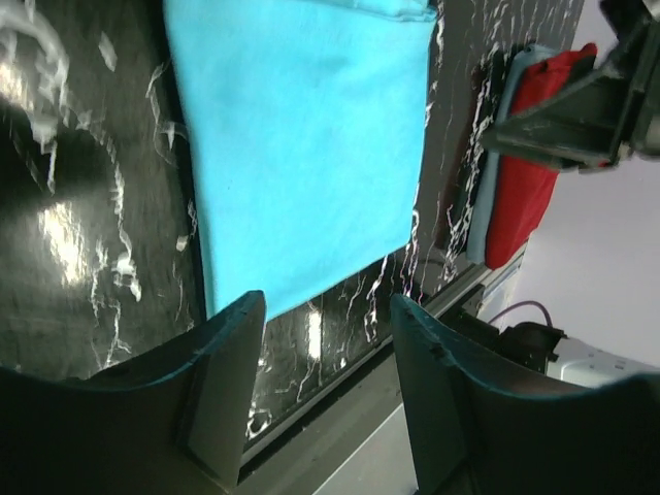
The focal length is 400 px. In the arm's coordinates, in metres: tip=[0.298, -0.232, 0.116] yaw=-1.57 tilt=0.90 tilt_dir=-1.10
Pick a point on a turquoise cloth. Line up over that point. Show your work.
Turquoise cloth: at (303, 93)
Going straight down, the gripper lands at: (177, 221)
Gap right in the image ≈ 0.080 m
Gap up in the image ≈ 0.058 m
Image right, in the arm's axes = (cos(yaw), sin(yaw)) = (cos(-1.57), sin(-1.57)) = (0.001, -1.000)
Image up, in the arm's axes = (-sin(yaw), cos(yaw)) = (1.000, 0.001)
Move = gap right × image right + gap up × image up = 0.080 × (0.001, -1.000) + 0.058 × (1.000, 0.001) = (0.058, -0.080) m
New position = tip + move = (0.298, -0.232) + (0.058, -0.080) = (0.356, -0.312) m
Distance to move = √(0.058² + (-0.080)²) = 0.099 m
Already lined up (within 0.02 m)? 0.099 ≥ 0.02, so no
